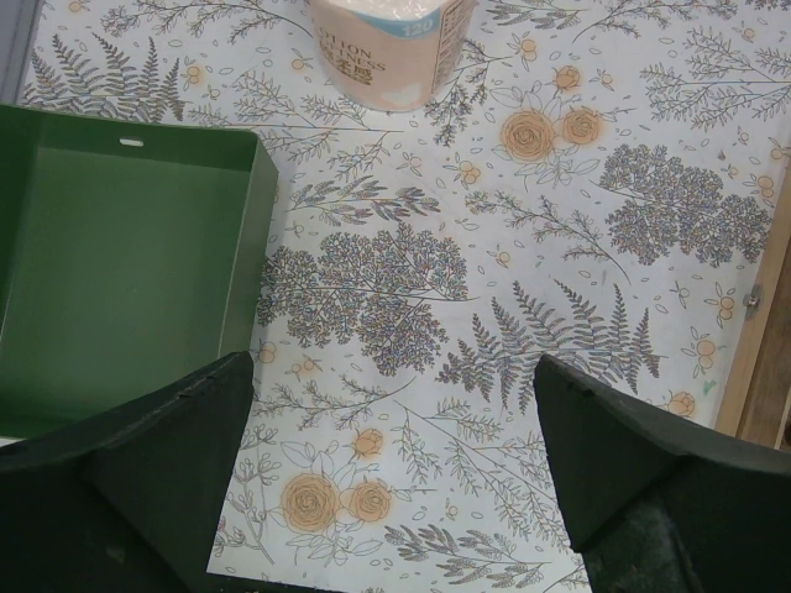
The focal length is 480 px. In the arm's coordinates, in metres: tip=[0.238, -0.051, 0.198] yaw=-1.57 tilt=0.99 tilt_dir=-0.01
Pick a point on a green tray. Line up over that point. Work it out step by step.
Green tray: at (125, 273)
Where the gripper would land: (391, 363)
Gap right in the picture ≈ -0.189 m
Gap up in the picture ≈ 0.061 m
Picture right, in the arm's axes = (cos(yaw), sin(yaw)) = (cos(-1.57), sin(-1.57)) = (0.001, -1.000)
Picture up, in the arm's axes = (-sin(yaw), cos(yaw)) = (1.000, 0.001)
Move = gap right × picture right + gap up × picture up = -0.189 × (0.001, -1.000) + 0.061 × (1.000, 0.001) = (0.061, 0.189) m
Target = tip + move = (0.238, -0.051) + (0.061, 0.189) = (0.299, 0.138) m
Length of the move = √(0.061² + 0.189²) = 0.199 m
Lined up before moving (within 0.02 m)? 0.199 ≥ 0.02, so no
